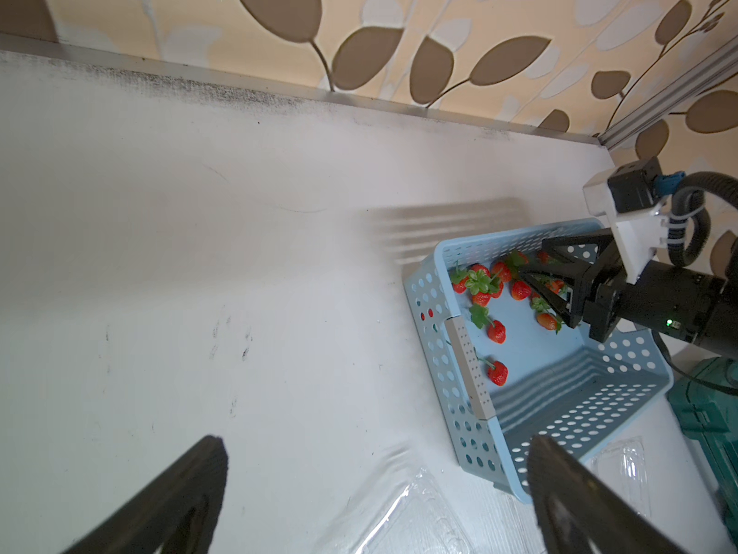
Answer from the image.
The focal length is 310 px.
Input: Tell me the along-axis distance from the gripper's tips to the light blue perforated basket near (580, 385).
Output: Along where the gripper points, the separation between its tips and the light blue perforated basket near (580, 385) is 0.245 meters.
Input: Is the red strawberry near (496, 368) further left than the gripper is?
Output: No.
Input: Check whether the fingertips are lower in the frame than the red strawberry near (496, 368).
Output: Yes.
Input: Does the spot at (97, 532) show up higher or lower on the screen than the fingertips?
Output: In the photo, the spot at (97, 532) appears lower than the fingertips.
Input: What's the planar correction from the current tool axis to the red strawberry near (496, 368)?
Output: The in-plane displacement from the gripper axis to the red strawberry near (496, 368) amounts to 0.136 meters to the right and 0.161 meters down.
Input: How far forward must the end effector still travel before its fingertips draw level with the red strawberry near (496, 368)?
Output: For the fingertips to be even with the red strawberry near (496, 368), the arm must advance 0.208 meters.
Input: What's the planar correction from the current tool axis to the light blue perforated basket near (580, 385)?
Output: The alignment correction needed for the light blue perforated basket near (580, 385) in the gripper frame is 0.272 meters to the right and 0.223 meters down.
